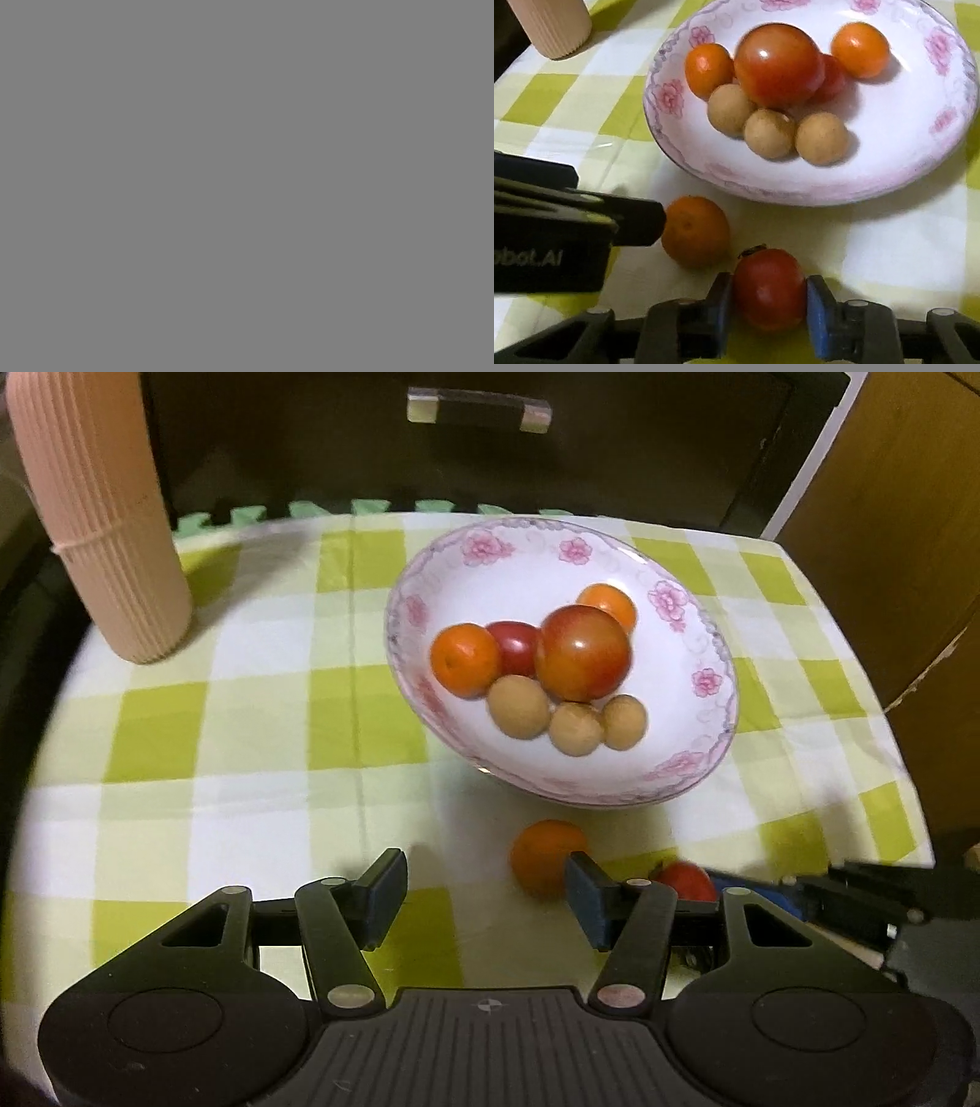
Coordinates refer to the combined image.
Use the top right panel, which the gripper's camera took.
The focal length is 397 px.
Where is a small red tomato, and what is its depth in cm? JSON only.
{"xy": [769, 288], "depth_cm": 12.5}
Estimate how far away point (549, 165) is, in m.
0.15
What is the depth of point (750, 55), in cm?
17.2
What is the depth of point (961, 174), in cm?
18.5
